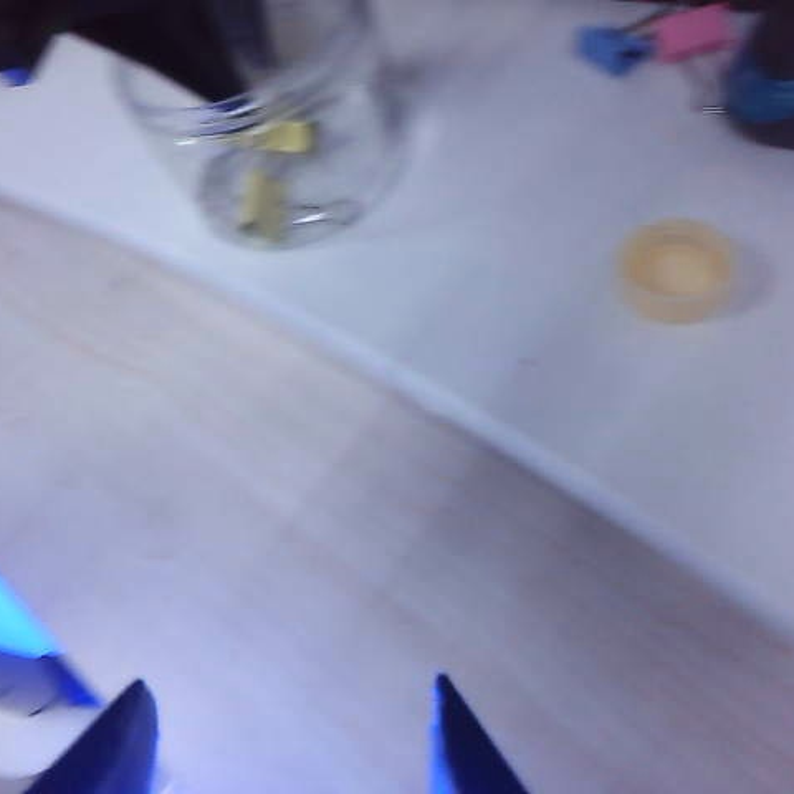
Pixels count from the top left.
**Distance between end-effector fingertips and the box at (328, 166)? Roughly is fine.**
0.26 m

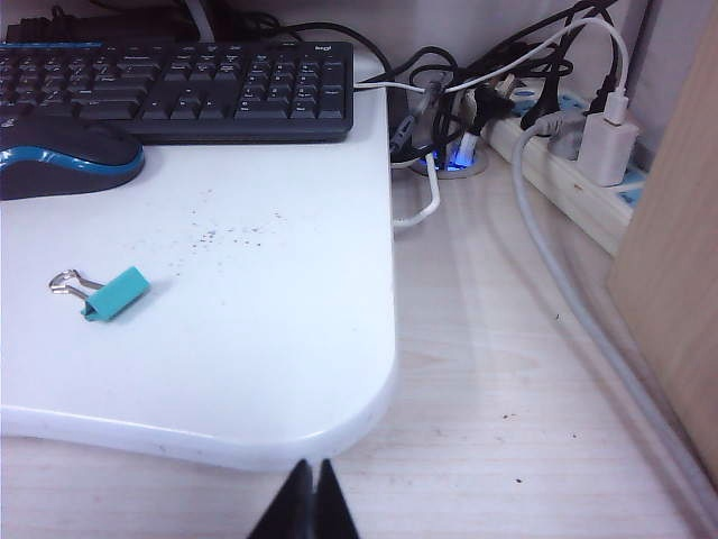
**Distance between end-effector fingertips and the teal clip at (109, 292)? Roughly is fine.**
0.16 m

